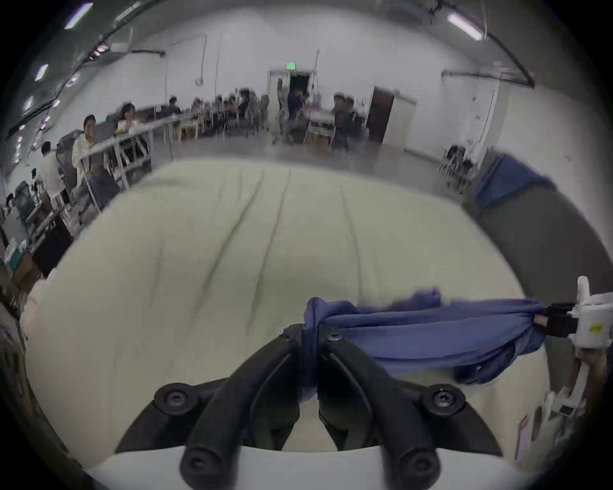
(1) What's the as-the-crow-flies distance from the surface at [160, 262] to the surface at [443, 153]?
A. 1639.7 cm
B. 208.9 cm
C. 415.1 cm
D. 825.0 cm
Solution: D
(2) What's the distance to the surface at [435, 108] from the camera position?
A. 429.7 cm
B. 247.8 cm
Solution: A
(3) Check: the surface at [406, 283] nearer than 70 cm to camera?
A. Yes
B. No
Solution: A
